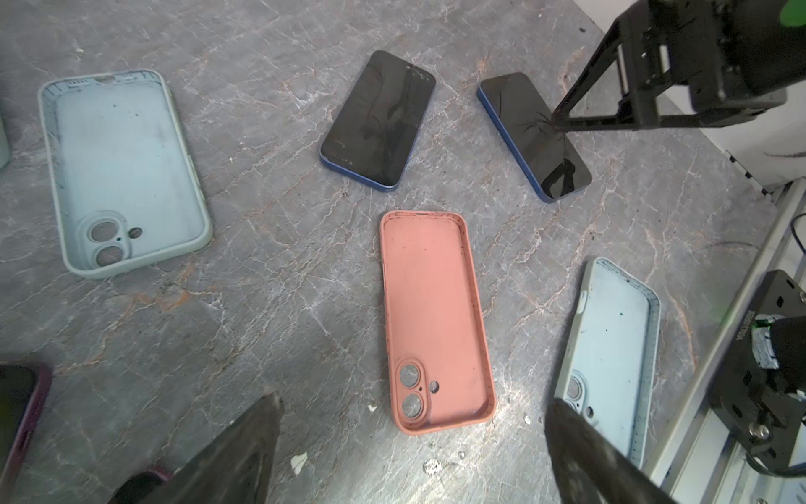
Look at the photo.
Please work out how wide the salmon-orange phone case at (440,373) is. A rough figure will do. About 75 mm
